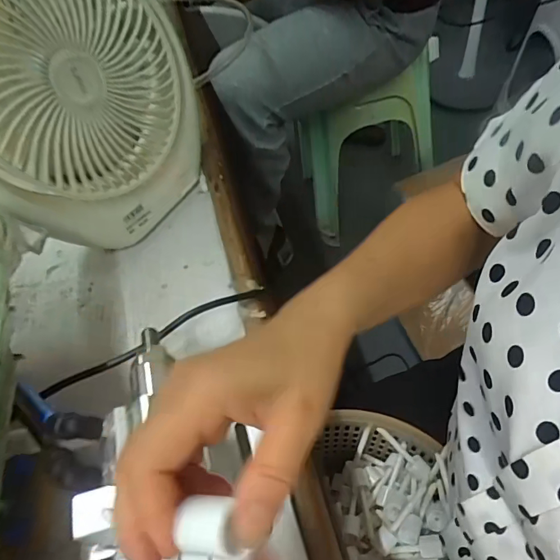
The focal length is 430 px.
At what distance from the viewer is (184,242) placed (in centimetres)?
43.9

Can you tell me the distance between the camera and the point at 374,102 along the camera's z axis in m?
0.874

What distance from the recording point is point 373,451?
0.493 m

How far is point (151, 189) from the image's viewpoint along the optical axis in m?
0.436

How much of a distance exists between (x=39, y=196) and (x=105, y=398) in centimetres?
16.1

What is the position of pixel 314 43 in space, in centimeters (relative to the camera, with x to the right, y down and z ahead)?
(6.7, -38.2, 75.9)

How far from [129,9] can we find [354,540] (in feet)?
1.658

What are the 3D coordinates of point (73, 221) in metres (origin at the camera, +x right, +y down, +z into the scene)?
(-0.163, -0.043, 0.395)

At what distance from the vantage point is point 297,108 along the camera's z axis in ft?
2.542

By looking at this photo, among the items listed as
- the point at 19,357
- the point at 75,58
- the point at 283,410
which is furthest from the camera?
the point at 19,357

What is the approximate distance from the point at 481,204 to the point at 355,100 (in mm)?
633

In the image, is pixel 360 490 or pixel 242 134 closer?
pixel 360 490

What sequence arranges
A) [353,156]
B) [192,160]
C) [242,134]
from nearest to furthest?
1. [192,160]
2. [242,134]
3. [353,156]

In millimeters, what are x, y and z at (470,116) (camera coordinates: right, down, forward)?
(579, -481, 1277)

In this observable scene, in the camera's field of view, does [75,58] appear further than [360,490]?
No

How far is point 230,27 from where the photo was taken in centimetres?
108.1

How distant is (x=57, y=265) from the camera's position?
46.1 cm

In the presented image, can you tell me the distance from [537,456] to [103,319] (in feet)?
1.188

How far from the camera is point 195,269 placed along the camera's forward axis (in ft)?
1.375

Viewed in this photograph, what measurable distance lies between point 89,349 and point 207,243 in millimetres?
138

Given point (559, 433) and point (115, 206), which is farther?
point (115, 206)

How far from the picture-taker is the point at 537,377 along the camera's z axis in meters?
0.190

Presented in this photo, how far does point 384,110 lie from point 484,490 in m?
0.823
